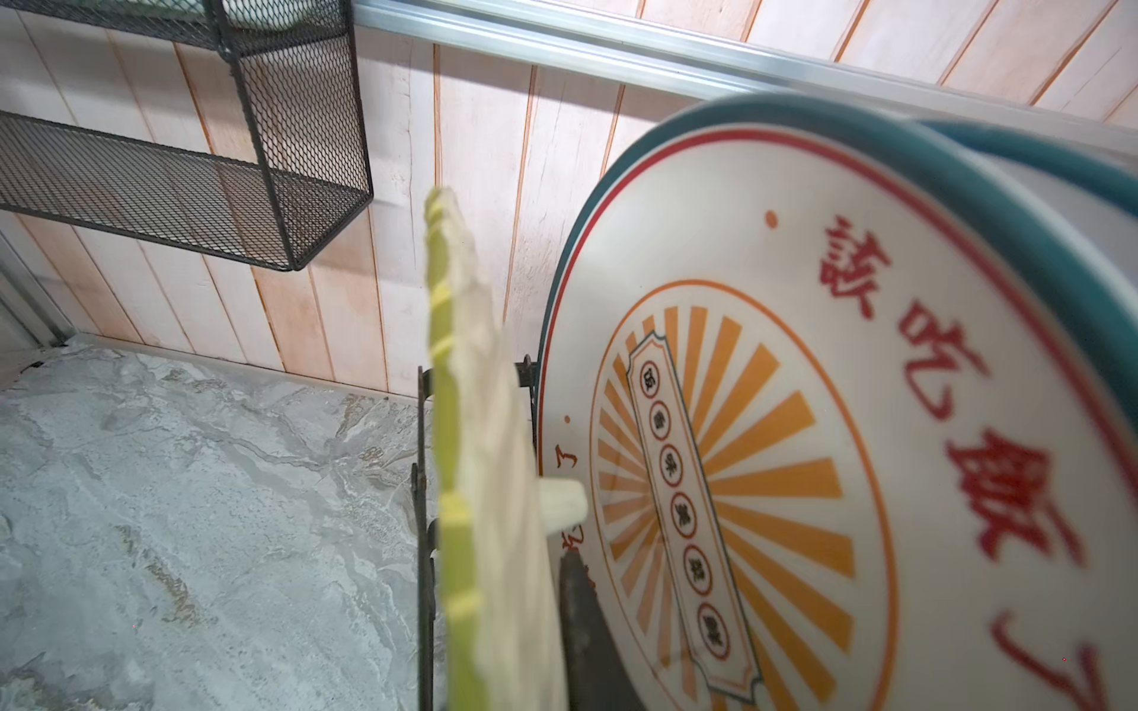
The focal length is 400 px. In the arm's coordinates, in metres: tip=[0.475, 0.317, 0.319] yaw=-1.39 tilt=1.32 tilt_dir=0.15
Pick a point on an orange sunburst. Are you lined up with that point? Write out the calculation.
Orange sunburst: at (769, 461)
Going straight down, the gripper lands: below the picture
Error right in the picture ~ 0.048 m
Error up in the picture ~ 0.013 m
Picture right, in the arm's axes = (cos(yaw), sin(yaw)) = (cos(-1.39), sin(-1.39)) = (0.180, -0.984)
Picture up, in the arm's axes = (-sin(yaw), cos(yaw)) = (0.984, 0.180)
Move = error right * picture right + error up * picture up = 0.048 * (0.180, -0.984) + 0.013 * (0.984, 0.180) = (0.021, -0.045) m
Goal = tip + move = (0.475, 0.317) + (0.021, -0.045) = (0.496, 0.272) m
Length of the move = sqrt(0.021**2 + (-0.045)**2) = 0.050 m
Lined up (within 0.02 m)? 0.050 >= 0.02, so no
